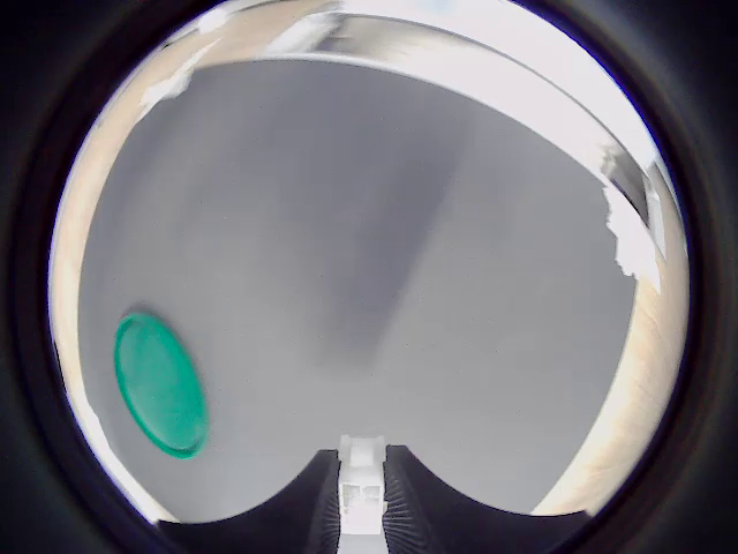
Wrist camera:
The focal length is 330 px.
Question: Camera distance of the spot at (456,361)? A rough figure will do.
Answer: I'd say 5 in.

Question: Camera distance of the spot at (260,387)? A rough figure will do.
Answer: I'd say 5 in.

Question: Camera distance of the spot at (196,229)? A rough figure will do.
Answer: I'd say 5 in.

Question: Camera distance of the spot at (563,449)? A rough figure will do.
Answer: I'd say 5 in.

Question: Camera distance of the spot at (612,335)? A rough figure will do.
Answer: I'd say 5 in.

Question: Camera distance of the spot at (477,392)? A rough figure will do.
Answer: I'd say 5 in.

